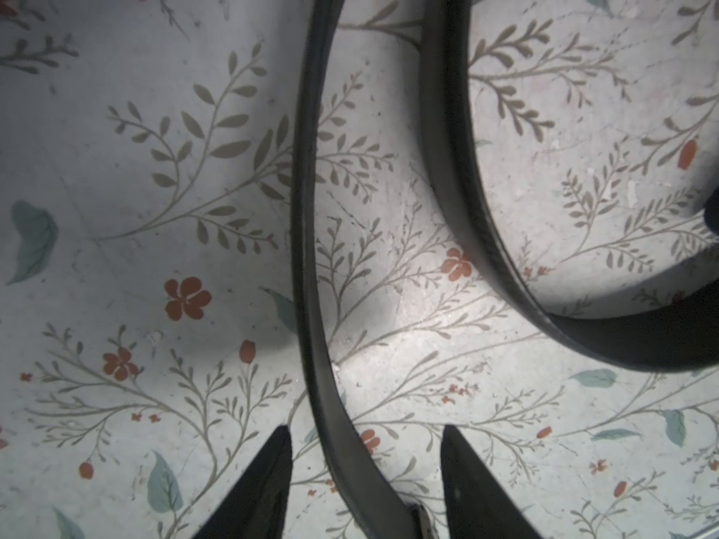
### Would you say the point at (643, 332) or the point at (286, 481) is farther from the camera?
The point at (643, 332) is the more distant one.

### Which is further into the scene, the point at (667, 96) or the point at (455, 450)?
The point at (667, 96) lies farther out.

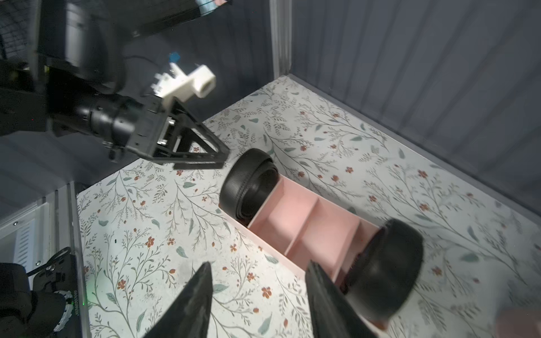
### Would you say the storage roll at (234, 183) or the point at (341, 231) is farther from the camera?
The point at (341, 231) is the more distant one.

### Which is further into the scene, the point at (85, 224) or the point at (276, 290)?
The point at (85, 224) lies farther out.

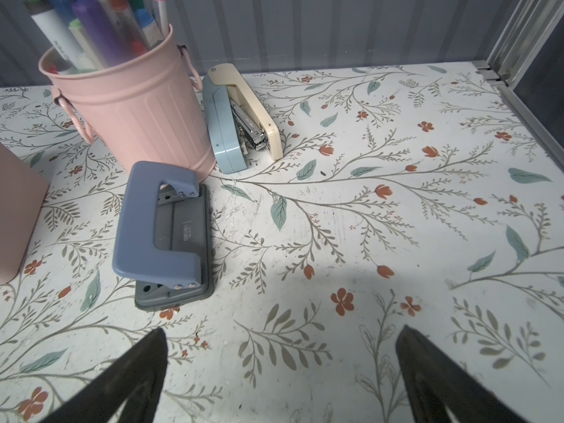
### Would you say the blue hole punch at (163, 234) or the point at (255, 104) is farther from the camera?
The point at (255, 104) is the more distant one.

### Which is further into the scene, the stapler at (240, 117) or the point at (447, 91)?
The point at (447, 91) lies farther out.

